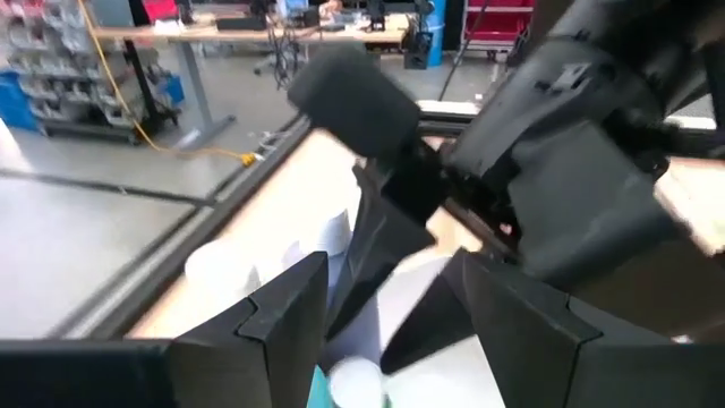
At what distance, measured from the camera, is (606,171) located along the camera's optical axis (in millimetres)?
102

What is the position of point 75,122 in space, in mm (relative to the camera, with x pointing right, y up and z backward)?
(-2141, 624, -2675)

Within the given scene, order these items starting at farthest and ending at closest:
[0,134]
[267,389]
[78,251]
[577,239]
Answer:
[0,134], [78,251], [577,239], [267,389]

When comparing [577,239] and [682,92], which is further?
[682,92]

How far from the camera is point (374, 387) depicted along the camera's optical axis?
164 mm

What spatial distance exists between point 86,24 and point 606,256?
2823mm

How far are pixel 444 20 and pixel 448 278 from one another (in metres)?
4.238

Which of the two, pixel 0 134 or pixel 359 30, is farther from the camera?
pixel 0 134

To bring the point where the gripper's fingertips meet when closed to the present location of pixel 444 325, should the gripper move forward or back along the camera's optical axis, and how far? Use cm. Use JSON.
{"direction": "forward", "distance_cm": 5.1}

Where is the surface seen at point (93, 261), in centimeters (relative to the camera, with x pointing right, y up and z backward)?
(-125.0, -24.7, -166.7)

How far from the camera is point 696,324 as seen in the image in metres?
0.090

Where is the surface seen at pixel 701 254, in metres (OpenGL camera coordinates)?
(0.074, -0.010, -0.080)

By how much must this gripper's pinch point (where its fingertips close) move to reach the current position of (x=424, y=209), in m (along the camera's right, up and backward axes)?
(0.012, 0.018, -0.026)

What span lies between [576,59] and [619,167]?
1.94 inches

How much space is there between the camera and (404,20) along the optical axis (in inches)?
78.55

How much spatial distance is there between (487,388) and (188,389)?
0.930ft

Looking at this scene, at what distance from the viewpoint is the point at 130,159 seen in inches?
97.98

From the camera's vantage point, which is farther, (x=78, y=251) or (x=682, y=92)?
(x=78, y=251)

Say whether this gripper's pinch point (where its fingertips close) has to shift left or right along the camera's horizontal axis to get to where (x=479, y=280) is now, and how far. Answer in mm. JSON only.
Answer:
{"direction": "right", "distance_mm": 20}

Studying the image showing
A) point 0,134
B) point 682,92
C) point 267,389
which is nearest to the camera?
point 267,389

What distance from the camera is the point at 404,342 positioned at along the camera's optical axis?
0.560 feet

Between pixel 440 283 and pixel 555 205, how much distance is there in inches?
3.30

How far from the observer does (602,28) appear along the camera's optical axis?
126 millimetres

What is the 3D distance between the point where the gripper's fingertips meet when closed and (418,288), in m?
0.258

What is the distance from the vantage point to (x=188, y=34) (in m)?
1.995

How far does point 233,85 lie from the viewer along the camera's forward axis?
3.809 metres

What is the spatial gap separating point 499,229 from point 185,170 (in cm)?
253.4
